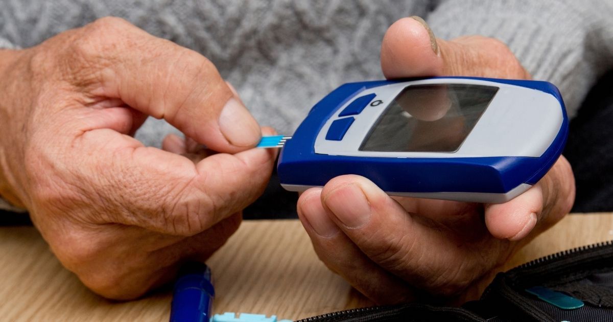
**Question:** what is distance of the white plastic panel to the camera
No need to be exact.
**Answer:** Looks like 0.29 m.

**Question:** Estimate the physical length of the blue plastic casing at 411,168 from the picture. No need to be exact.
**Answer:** It's 0.09 m long.

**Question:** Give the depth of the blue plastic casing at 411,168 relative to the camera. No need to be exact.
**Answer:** Estimated at 0.30 m.

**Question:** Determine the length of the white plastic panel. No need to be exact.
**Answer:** I'd say 0.08 m.

